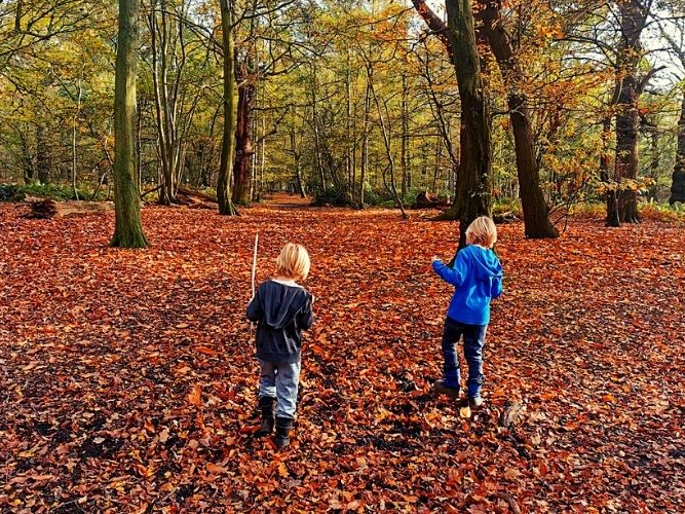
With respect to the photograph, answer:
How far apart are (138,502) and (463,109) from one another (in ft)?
21.3

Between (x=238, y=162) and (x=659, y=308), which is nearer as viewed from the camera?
(x=659, y=308)

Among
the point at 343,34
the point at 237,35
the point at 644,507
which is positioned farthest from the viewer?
the point at 237,35

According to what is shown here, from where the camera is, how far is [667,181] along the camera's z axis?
3319cm

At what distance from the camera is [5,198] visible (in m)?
21.0

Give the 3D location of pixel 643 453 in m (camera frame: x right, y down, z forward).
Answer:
(2.34, 1.53, 3.47)

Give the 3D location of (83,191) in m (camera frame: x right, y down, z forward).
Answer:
(-14.23, -3.59, 25.65)

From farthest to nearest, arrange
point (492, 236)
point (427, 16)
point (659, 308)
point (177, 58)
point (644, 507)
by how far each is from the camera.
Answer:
1. point (177, 58)
2. point (427, 16)
3. point (659, 308)
4. point (492, 236)
5. point (644, 507)

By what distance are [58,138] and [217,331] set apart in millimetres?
31793

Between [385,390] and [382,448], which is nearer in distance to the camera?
[382,448]

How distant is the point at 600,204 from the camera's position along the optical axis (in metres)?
18.2

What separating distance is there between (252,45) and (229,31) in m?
3.61

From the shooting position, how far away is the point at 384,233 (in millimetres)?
13160

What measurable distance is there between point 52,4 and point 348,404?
15638 mm

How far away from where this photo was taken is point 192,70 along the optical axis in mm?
22572

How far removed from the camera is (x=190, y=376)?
4.53 metres

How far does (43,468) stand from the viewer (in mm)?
3248

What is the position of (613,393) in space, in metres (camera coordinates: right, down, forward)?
(2.63, 1.32, 4.33)

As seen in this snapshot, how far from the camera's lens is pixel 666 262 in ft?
28.2

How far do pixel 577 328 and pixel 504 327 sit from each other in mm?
931

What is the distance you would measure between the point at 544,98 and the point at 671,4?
4.90 metres

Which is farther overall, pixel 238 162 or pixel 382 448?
pixel 238 162

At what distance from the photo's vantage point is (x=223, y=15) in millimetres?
15875
